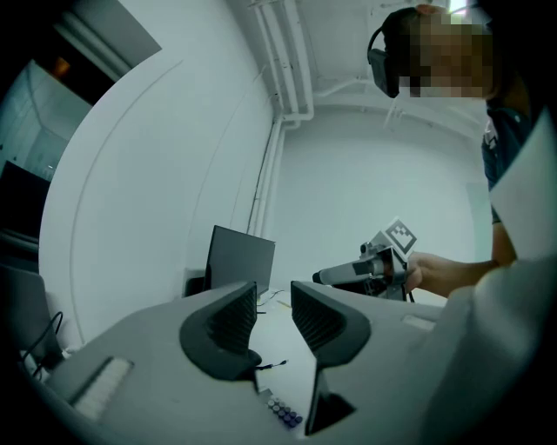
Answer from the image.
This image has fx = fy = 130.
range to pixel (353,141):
1.48 m
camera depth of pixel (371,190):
1.28 m
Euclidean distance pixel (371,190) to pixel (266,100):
1.53 m
